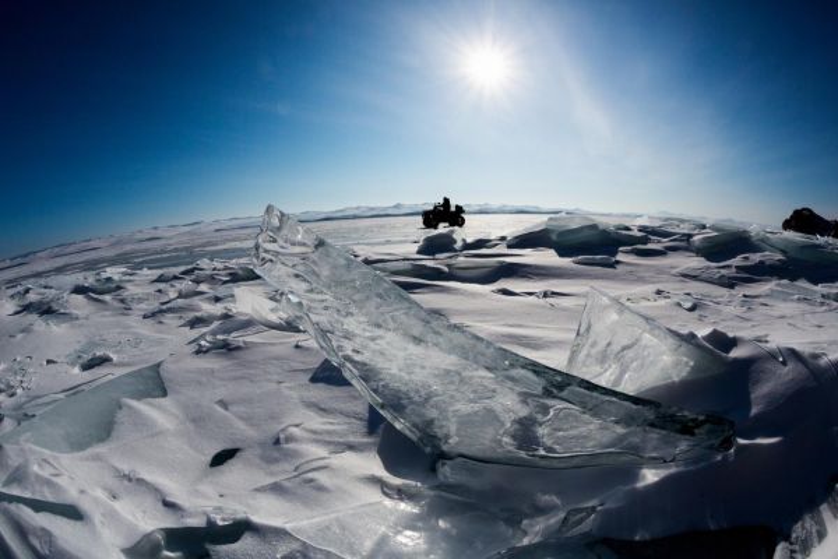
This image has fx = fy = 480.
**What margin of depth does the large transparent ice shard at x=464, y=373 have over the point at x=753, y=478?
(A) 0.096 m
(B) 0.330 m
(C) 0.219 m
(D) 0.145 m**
C

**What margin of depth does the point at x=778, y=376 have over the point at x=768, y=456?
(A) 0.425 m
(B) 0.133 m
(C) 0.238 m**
B

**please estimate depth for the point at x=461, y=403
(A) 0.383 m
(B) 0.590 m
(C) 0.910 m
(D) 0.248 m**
C

